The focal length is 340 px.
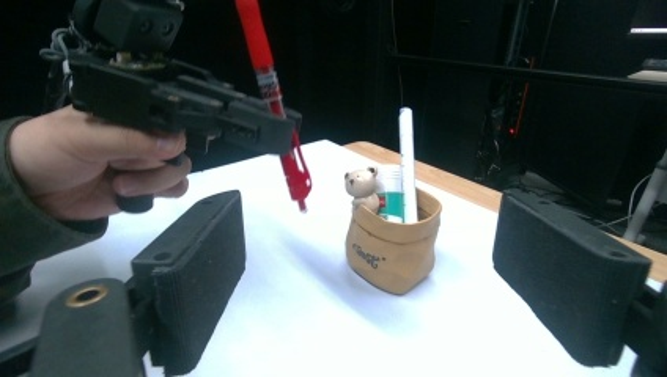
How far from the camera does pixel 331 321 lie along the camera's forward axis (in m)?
0.280

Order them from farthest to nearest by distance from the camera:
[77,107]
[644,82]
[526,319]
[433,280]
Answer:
[644,82]
[433,280]
[526,319]
[77,107]

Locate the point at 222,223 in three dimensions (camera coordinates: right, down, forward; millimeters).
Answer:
(-27, 9, 83)

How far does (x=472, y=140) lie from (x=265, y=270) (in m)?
1.430

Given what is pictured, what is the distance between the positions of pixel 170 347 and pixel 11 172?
8.56 inches

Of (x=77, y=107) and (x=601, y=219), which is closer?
(x=77, y=107)

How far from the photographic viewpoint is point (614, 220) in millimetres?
1592

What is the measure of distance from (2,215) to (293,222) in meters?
0.261

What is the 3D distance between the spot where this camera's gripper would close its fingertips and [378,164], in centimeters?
47.2

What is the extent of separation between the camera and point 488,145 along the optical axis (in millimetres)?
1791

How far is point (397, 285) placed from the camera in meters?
0.299

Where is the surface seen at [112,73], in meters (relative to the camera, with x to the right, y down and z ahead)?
(-0.123, -0.064, 0.187)

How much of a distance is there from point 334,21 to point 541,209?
4.696 feet

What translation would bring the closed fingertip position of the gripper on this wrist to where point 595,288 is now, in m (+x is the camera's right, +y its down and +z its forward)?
(0.043, 0.013, -0.045)

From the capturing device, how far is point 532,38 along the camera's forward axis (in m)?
1.802

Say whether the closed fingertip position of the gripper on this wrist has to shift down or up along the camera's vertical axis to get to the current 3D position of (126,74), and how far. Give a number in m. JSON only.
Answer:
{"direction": "up", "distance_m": 0.071}

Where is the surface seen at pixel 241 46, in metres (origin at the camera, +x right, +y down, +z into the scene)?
(-0.318, -0.487, 1.163)

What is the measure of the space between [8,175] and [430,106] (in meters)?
1.507

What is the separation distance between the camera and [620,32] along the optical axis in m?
1.423

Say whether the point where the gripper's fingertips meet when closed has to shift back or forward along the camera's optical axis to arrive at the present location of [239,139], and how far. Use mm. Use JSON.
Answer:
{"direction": "forward", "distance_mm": 96}

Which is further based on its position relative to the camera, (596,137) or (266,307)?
(596,137)

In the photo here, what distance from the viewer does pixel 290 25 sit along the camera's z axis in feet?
4.095

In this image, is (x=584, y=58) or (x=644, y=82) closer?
(x=644, y=82)

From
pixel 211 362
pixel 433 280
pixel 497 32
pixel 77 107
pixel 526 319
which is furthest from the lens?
pixel 497 32

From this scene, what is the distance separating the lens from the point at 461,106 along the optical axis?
4.916ft

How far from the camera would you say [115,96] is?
0.192 meters

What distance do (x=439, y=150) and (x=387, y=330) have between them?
1433 millimetres
